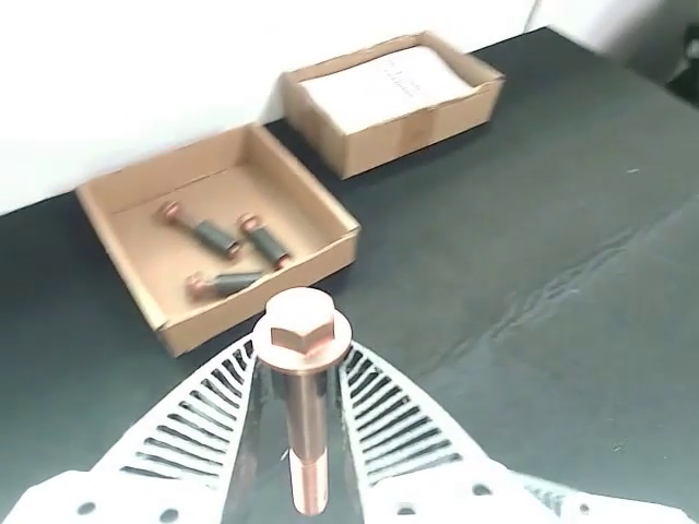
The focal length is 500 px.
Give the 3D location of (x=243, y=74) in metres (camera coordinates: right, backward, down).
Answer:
(-0.082, -0.424, -0.156)

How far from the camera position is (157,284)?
1.130ft

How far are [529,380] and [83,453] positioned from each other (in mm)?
280

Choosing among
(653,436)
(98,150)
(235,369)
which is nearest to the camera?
(235,369)

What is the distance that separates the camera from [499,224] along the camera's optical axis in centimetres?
42.0

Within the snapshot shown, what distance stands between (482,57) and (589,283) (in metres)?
0.320

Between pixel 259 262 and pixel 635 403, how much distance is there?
27.3cm

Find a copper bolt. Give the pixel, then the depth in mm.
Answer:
(303, 405), 118 mm

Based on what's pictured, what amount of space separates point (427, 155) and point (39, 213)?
0.330 meters

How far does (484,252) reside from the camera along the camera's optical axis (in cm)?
40.0

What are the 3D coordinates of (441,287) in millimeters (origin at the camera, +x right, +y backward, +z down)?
(78, -376, 23)

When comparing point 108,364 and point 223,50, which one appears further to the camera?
point 223,50

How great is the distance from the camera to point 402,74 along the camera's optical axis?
0.465 m

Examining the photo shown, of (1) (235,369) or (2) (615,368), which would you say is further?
(2) (615,368)

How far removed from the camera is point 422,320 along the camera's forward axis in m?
0.358

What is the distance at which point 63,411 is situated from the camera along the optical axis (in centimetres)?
29.6

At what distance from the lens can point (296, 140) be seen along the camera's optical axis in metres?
0.459

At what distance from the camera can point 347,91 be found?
444 mm
